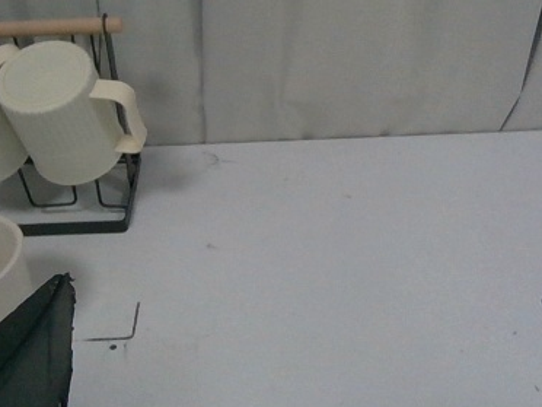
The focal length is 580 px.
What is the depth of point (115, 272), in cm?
47.7
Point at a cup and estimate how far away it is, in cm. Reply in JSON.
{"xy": [53, 95], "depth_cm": 42.0}
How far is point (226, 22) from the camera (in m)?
0.547
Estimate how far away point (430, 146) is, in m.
0.636
